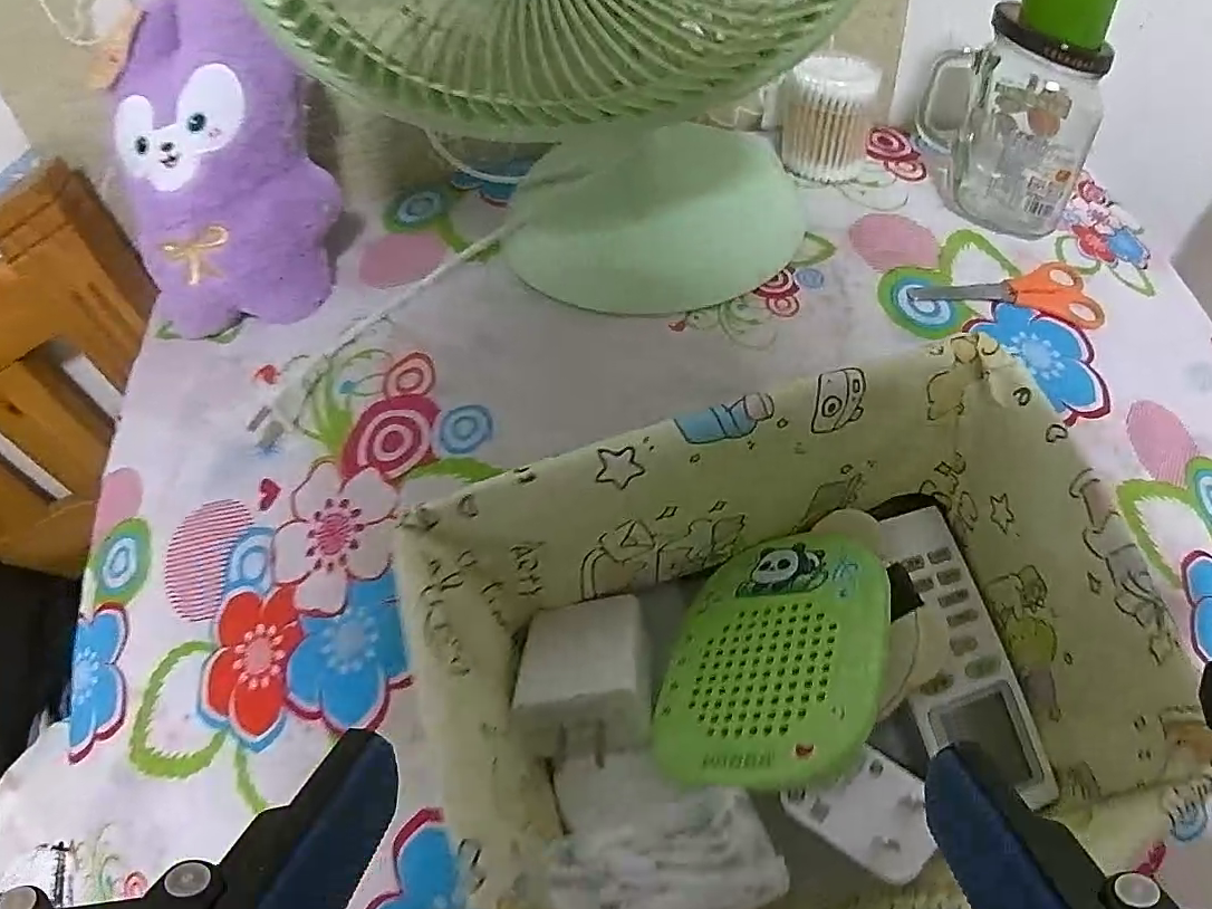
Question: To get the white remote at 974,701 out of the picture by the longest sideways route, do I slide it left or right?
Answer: left

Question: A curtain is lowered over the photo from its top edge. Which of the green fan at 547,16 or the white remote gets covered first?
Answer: the green fan

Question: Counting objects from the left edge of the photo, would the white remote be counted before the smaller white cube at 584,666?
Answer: no

